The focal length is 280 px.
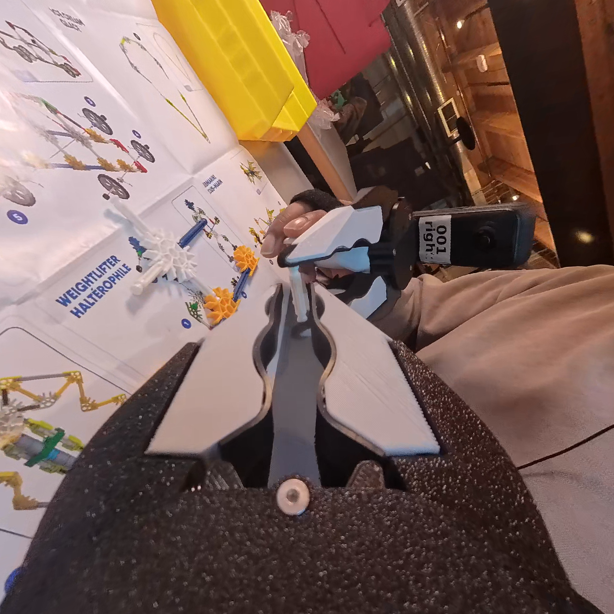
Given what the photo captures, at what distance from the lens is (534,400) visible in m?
0.232

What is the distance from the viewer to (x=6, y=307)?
0.107m

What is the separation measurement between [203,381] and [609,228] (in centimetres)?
497.5

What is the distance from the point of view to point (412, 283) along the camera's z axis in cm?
41.6

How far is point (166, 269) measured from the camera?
17.5 centimetres

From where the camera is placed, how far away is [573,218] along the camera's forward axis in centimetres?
368.1

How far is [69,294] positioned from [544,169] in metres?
4.967

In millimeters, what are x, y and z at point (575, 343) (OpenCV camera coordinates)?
(237, 33, 255)

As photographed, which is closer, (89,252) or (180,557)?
(180,557)

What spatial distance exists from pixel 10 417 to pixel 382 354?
127 millimetres

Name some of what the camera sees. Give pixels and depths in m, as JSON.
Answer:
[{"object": "short white rod", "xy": [298, 297], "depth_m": 0.154}]

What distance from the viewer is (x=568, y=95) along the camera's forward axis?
2.991 m

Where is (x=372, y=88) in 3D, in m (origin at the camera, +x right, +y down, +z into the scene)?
(1.071, -3.579, 4.840)

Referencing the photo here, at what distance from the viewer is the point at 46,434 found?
9.9cm

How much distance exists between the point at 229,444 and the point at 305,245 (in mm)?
111

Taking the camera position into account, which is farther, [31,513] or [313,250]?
[313,250]

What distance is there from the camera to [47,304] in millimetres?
119

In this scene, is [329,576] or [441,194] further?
[441,194]
